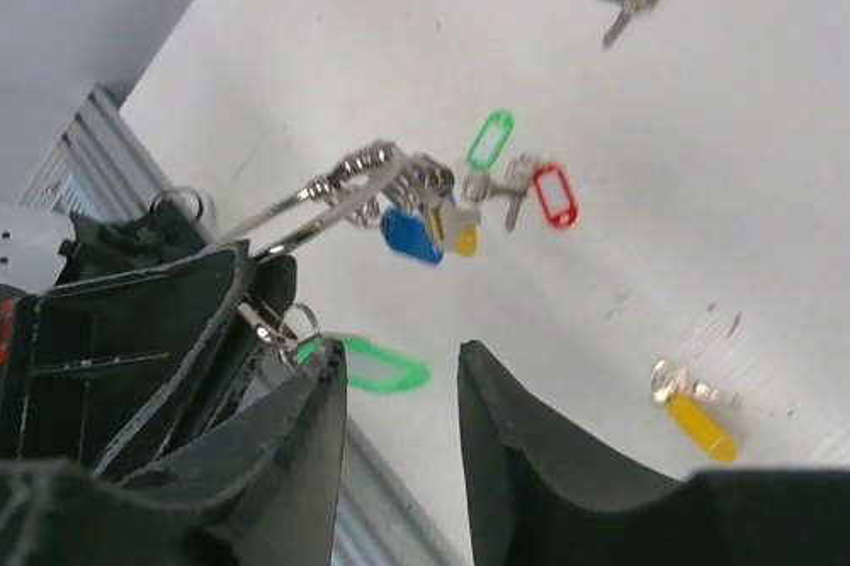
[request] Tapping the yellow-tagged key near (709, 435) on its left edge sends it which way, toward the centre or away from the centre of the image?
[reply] Away from the centre
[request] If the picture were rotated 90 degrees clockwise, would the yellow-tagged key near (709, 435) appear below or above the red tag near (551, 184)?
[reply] Below
